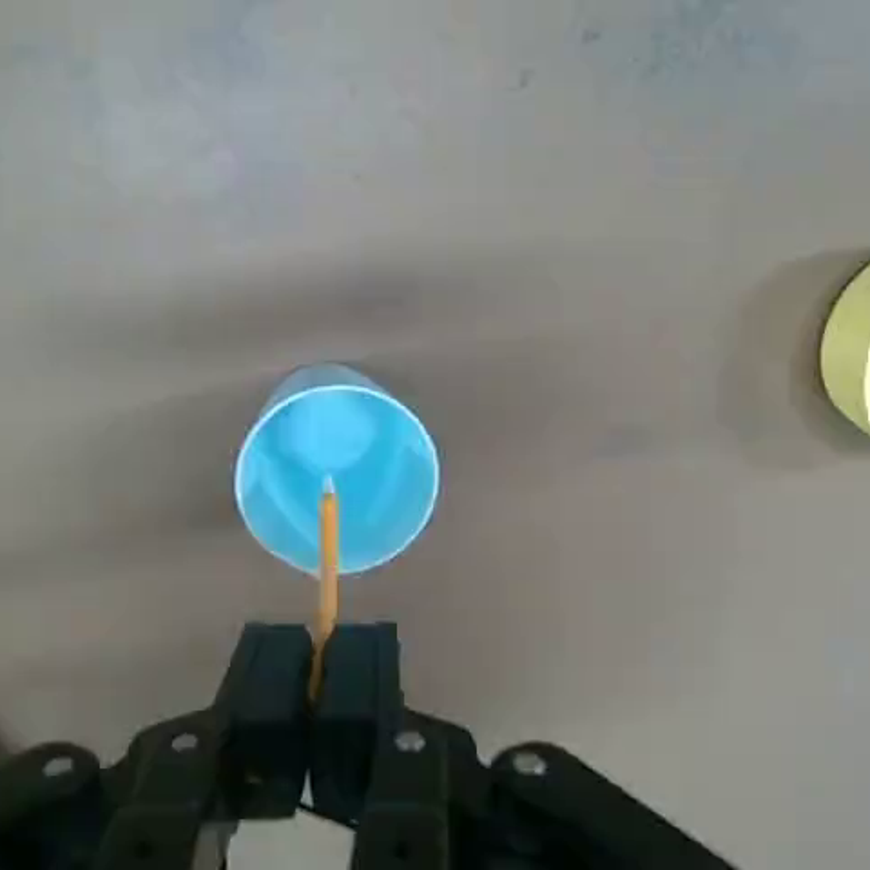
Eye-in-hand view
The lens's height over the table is 32.6 cm.
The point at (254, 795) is 23.7 cm above the table.
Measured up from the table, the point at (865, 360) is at 4.3 cm.
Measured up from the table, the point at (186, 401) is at 0.0 cm.
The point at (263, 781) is 23.6 cm above the table.
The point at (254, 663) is 21.8 cm above the table.
